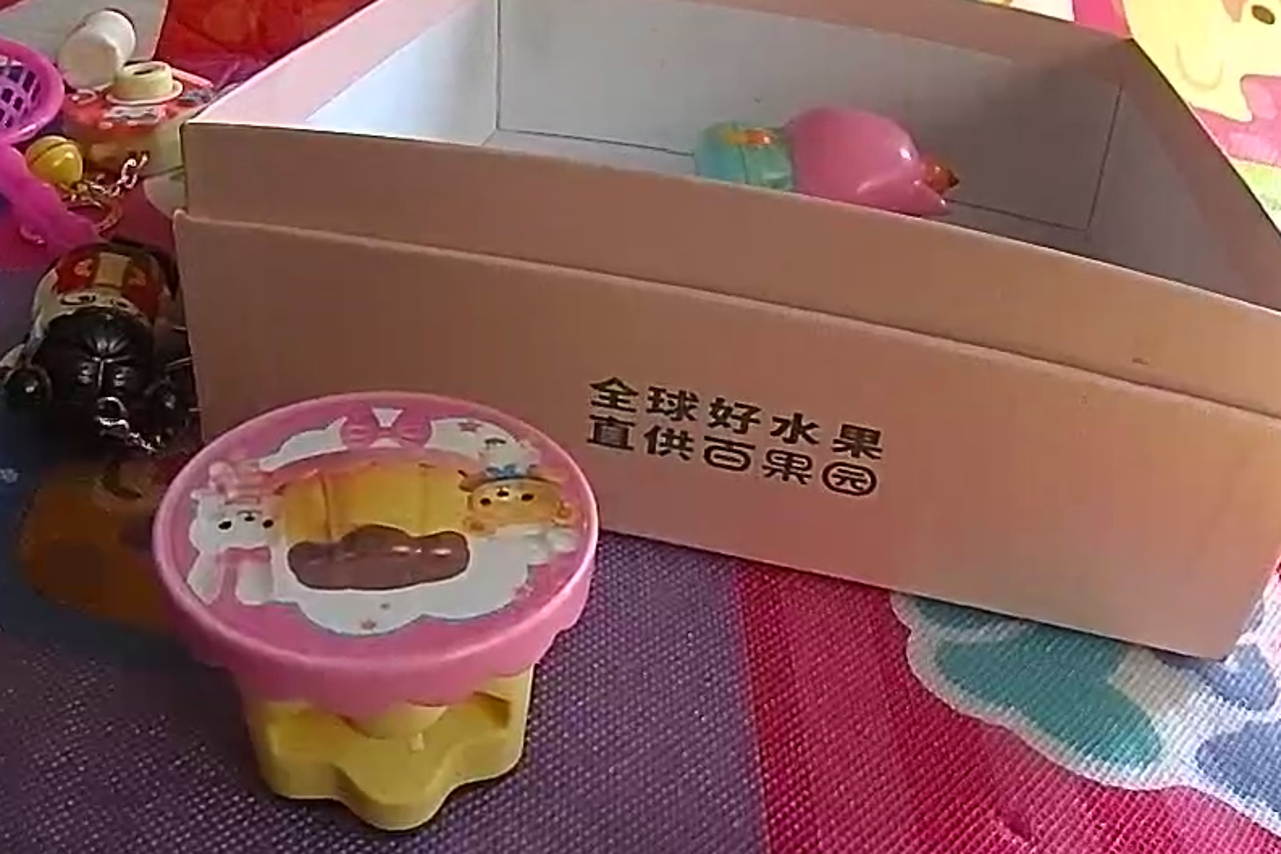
In this shot, the vertical image direction of the pink cardboard box at (740, 456) with respect to the pink toy is down.
The small doll is the target; the vertical direction the pink cardboard box at (740, 456) needs to travel in the image is up.
In the frame, the small doll relative to the pink toy is on the left.
